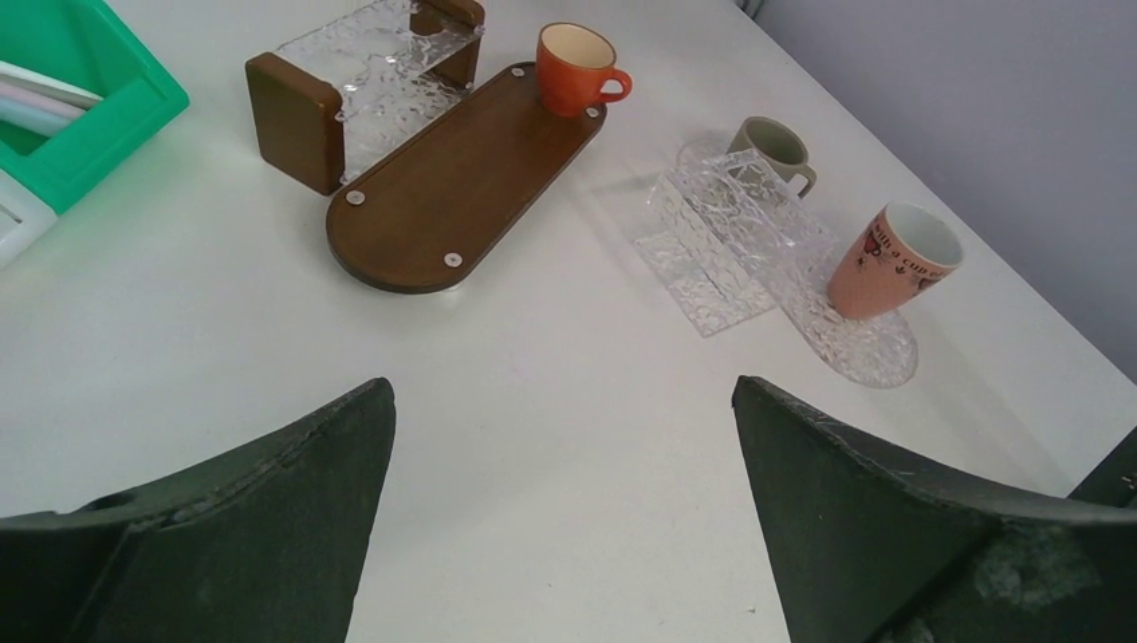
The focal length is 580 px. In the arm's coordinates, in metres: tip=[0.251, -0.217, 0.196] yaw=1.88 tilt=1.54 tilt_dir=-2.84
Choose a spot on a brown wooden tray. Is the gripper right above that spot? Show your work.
Brown wooden tray: at (444, 182)
Where the gripper would land: (463, 575)
Error right in the image ≈ -0.046 m
Error up in the image ≈ 0.252 m
Image right, in the arm's axes = (cos(yaw), sin(yaw)) = (cos(1.88), sin(1.88)) = (-0.304, 0.953)
Image up, in the arm's axes = (-sin(yaw), cos(yaw)) = (-0.953, -0.304)
Move = error right × image right + error up × image up = -0.046 × (-0.304, 0.953) + 0.252 × (-0.953, -0.304) = (-0.226, -0.120) m
Goal = tip + move = (0.251, -0.217) + (-0.226, -0.120) = (0.025, -0.337) m
Distance to move = √((-0.226)² + (-0.120)²) = 0.256 m
Lined up (within 0.02 m)? 0.256 ≥ 0.02, so no
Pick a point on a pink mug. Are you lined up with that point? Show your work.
Pink mug: at (894, 257)
Where the gripper would land: (463, 575)
Error right in the image ≈ 0.280 m
Error up in the image ≈ 0.215 m
Image right, in the arm's axes = (cos(yaw), sin(yaw)) = (cos(1.88), sin(1.88)) = (-0.304, 0.953)
Image up, in the arm's axes = (-sin(yaw), cos(yaw)) = (-0.953, -0.304)
Move = error right × image right + error up × image up = 0.280 × (-0.304, 0.953) + 0.215 × (-0.953, -0.304) = (-0.290, 0.201) m
Goal = tip + move = (0.251, -0.217) + (-0.290, 0.201) = (-0.039, -0.016) m
Distance to move = √((-0.290)² + 0.201²) = 0.353 m
Lined up (within 0.02 m)? 0.353 ≥ 0.02, so no
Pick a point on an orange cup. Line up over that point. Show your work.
Orange cup: at (574, 67)
Where the gripper would land: (463, 575)
Error right in the image ≈ 0.035 m
Error up in the image ≈ 0.350 m
Image right, in the arm's axes = (cos(yaw), sin(yaw)) = (cos(1.88), sin(1.88)) = (-0.304, 0.953)
Image up, in the arm's axes = (-sin(yaw), cos(yaw)) = (-0.953, -0.304)
Move = error right × image right + error up × image up = 0.035 × (-0.304, 0.953) + 0.350 × (-0.953, -0.304) = (-0.344, -0.073) m
Goal = tip + move = (0.251, -0.217) + (-0.344, -0.073) = (-0.093, -0.290) m
Distance to move = √((-0.344)² + (-0.073)²) = 0.352 m
Lined up already (within 0.02 m)? 0.352 ≥ 0.02, so no
